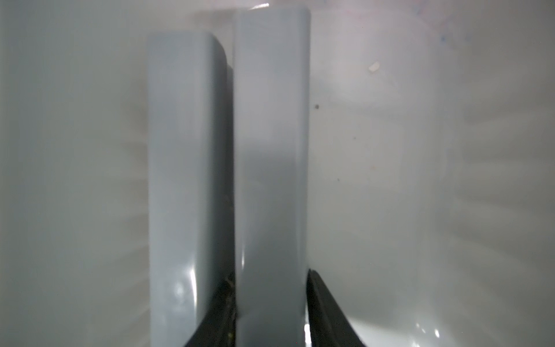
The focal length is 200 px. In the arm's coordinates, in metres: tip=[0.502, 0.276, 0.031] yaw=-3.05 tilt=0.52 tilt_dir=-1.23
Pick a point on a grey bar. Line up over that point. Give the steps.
Grey bar: pixel (189, 218)
Where the gripper would land: (274, 282)
Gap right in the image ≈ -0.028 m
Gap up in the image ≈ 0.033 m
Image right, in the arm's axes = (cos(yaw), sin(yaw)) = (cos(-3.05), sin(-3.05)) = (-0.996, -0.091)
Image up, in the arm's axes = (-sin(yaw), cos(yaw)) = (0.091, -0.996)
Move = gap right × image right + gap up × image up = -0.028 × (-0.996, -0.091) + 0.033 × (0.091, -0.996) = (0.031, -0.030) m
New position = tip + move = (0.502, 0.276) + (0.031, -0.030) = (0.533, 0.246) m
Distance to move = √(0.031² + (-0.030)²) = 0.043 m
Lined up before the move (within 0.02 m)? 0.043 ≥ 0.02, so no
